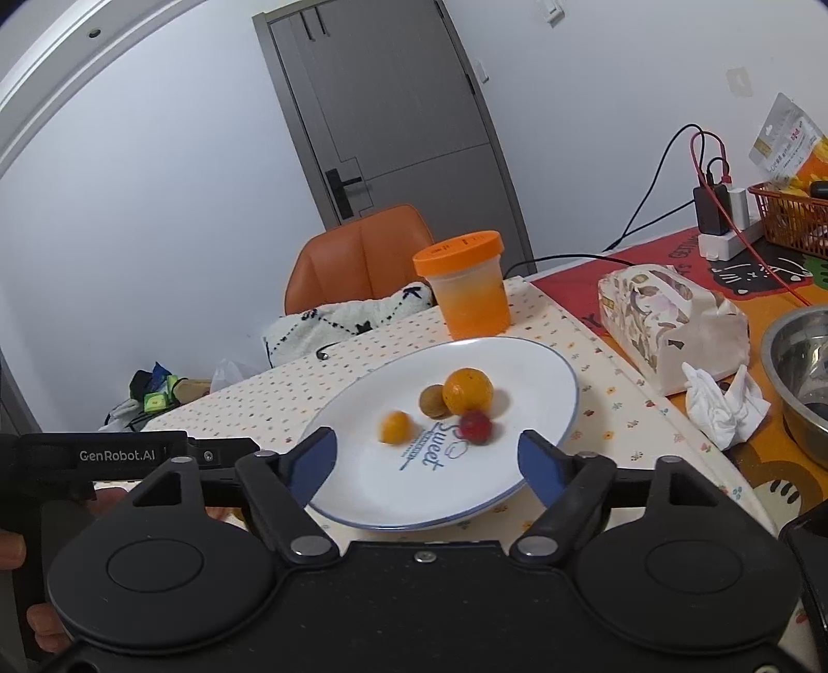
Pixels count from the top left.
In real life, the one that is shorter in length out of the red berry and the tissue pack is the red berry.
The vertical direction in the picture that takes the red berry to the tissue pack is up.
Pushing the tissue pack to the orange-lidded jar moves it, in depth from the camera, farther
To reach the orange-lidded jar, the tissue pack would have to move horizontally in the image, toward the left.
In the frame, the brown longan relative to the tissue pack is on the left.
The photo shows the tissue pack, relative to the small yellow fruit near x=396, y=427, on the right.
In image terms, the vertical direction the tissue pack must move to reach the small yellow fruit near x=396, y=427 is down.
